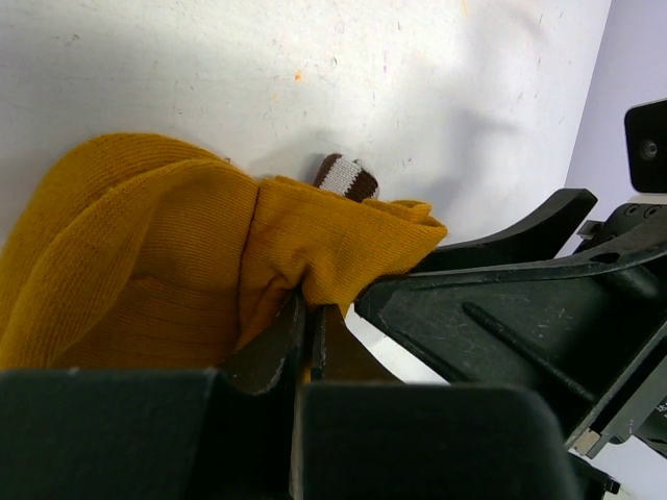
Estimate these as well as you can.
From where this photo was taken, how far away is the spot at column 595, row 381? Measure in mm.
approx. 130 mm
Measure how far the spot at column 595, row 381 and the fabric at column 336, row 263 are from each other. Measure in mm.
approx. 92 mm
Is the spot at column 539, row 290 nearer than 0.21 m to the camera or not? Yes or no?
yes
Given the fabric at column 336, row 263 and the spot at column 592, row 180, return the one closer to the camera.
the fabric at column 336, row 263
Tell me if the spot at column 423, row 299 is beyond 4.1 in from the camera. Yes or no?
yes
